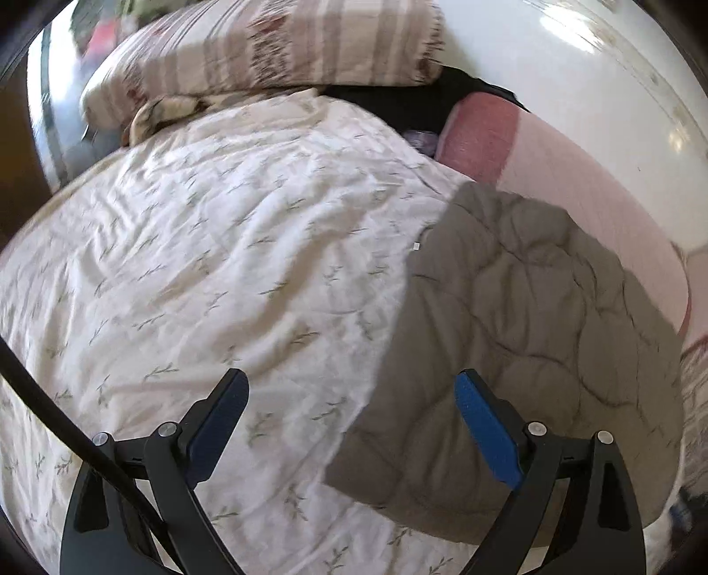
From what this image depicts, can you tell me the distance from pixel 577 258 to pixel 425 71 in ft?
1.198

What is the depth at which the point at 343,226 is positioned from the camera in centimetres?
28.3

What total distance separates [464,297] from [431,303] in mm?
26

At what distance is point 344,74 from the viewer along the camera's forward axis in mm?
339

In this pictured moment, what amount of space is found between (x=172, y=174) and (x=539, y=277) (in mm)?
436

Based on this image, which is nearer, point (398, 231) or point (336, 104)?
point (398, 231)

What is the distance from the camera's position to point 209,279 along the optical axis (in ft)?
0.681

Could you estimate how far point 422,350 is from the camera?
0.455 feet

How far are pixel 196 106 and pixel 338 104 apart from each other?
0.258 m

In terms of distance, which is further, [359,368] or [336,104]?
[336,104]

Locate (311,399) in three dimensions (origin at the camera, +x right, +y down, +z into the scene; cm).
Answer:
(-2.8, 7.2, 17.7)

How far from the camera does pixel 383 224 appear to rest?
0.309 meters

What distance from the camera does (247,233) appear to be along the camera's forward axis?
247mm

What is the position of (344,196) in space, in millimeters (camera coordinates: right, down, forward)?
(-10, -117, 309)

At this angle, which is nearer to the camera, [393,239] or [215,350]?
[215,350]

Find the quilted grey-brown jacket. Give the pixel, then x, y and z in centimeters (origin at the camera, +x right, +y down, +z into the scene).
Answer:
[522,335], at (11.8, 2.8, 16.0)

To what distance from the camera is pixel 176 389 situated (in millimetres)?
150

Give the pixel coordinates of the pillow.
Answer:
(275,48)

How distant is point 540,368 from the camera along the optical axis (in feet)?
0.475
